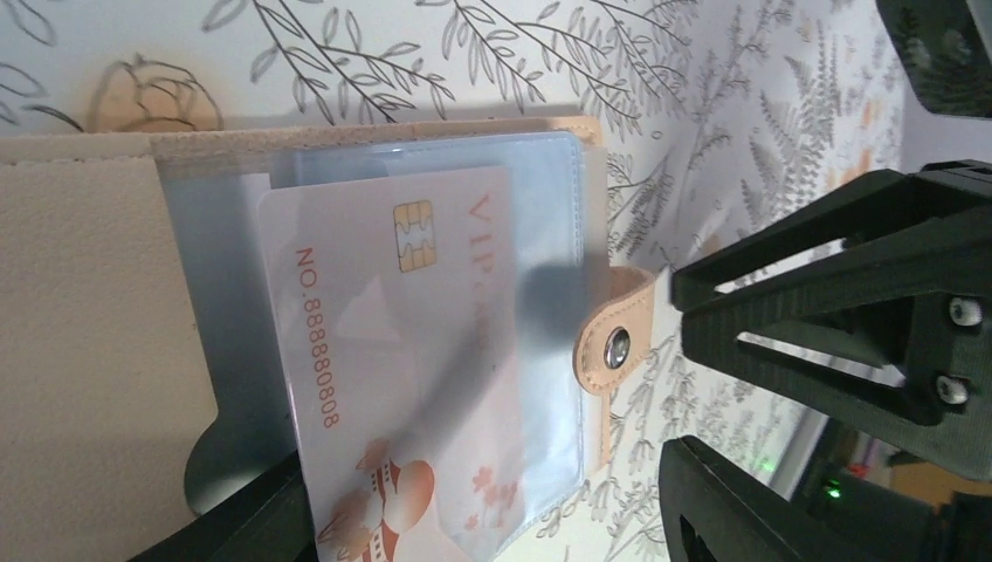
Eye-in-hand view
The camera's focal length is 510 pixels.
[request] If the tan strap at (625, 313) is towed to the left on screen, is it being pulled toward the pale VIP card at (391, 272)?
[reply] yes
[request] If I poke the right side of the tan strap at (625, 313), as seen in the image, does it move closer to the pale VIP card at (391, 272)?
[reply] yes
